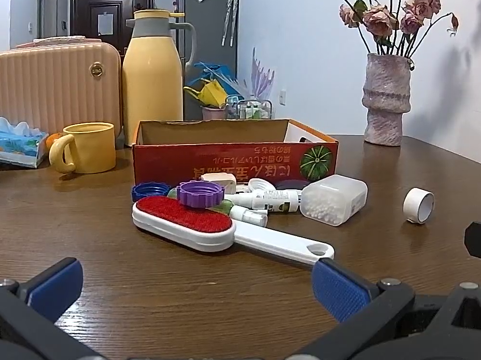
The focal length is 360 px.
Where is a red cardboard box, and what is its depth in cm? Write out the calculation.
Location: (171, 153)
Endpoints: (132, 154), (337, 149)
Size in pixels = sqrt((337 - 132)**2 + (154 - 149)**2) = 205 px
Actual size ~ 32.4 cm
Distance from the camera = focal length * actual size / size in pixels = 360 * 32.4 / 205 = 56.9 cm
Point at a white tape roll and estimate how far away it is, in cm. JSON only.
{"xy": [418, 204], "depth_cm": 40.3}
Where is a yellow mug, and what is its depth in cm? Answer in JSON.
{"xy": [85, 149], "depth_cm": 60.9}
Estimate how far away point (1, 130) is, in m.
0.638
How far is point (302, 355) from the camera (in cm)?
6.2
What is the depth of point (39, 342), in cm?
6.4
